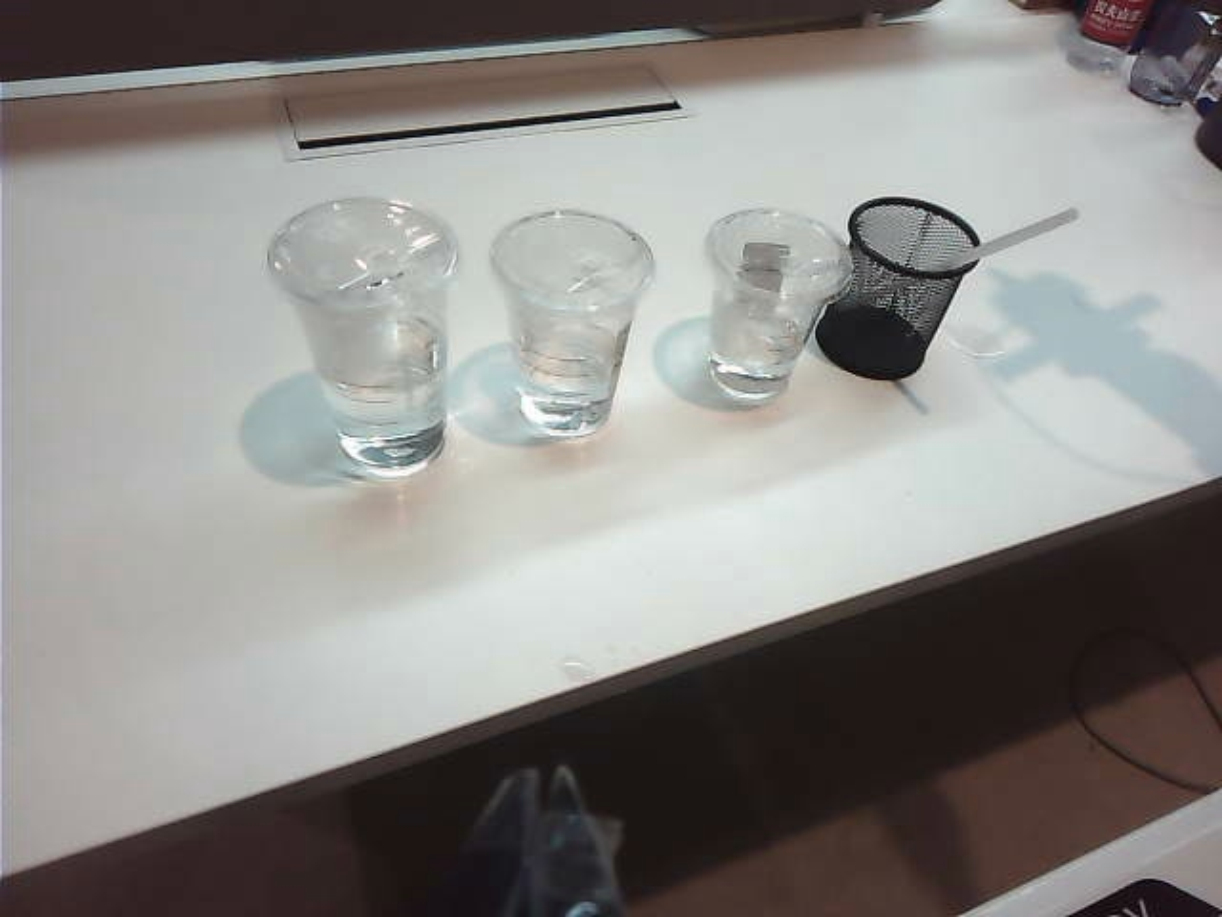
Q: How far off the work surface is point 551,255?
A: 4.9in
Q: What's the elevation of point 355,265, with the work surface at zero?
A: 5.8in
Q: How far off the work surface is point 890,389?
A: 0.0in
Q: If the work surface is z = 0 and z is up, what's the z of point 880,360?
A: 0.7in
